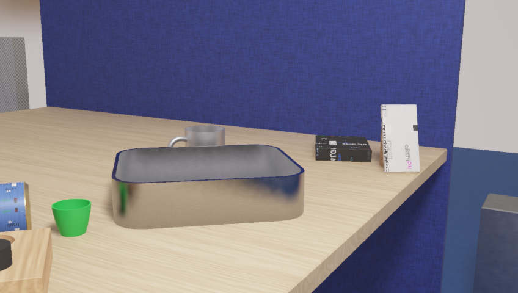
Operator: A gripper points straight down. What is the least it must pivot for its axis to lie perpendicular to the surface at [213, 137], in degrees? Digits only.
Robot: 89
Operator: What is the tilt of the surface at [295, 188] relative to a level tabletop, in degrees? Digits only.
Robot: 90
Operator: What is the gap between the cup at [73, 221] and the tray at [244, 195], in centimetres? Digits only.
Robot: 3.4
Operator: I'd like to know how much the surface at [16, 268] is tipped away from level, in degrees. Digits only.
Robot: 0
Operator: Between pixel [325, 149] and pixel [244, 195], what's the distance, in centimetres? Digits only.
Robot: 41.8
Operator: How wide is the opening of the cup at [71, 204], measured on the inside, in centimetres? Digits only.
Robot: 4.5
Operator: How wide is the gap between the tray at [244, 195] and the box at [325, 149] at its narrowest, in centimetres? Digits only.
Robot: 18.8
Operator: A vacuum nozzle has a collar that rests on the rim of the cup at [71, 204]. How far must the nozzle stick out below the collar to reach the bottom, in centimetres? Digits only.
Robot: 3.6
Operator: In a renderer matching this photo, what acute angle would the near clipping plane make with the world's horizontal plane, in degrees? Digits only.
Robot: 78
